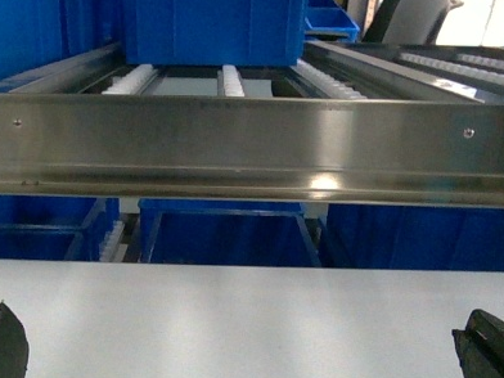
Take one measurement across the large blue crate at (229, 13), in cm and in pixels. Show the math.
Real size ≈ 31.1 cm
Opposite edges: (123, 12), (304, 14)
Apparent size = √((304 − 123)² + (14 − 12)²) = 181 px
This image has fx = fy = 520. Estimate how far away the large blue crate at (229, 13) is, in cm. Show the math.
Depth = focal length × real size / apparent size = 520 × 31.1 / 181 = 89.3 cm
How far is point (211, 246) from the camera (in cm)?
120.2
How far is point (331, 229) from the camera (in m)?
1.070
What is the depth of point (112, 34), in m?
1.046
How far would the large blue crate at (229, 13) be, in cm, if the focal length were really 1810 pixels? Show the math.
Depth = focal length × real size / apparent size = 1810 × 31.1 / 181 = 311.0 cm
